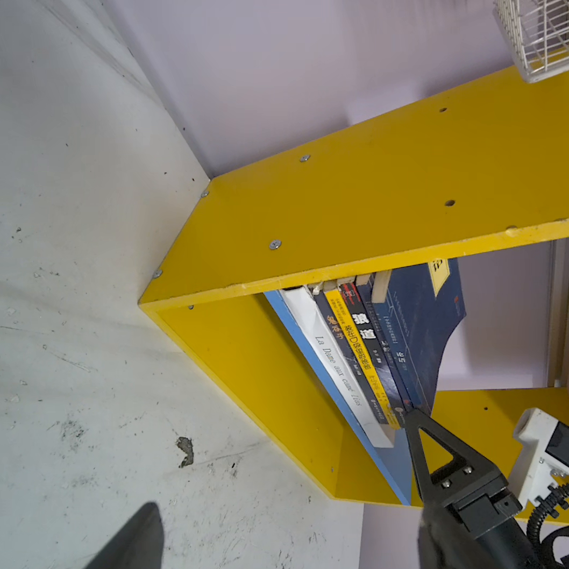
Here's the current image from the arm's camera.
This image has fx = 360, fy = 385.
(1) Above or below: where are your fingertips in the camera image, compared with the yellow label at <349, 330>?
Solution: below
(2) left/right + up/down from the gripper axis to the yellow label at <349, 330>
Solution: 1.8 inches right, 1.9 inches down
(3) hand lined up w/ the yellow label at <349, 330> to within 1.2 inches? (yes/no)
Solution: no
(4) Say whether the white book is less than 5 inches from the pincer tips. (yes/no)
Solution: no
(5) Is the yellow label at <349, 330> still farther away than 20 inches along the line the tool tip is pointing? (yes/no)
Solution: no
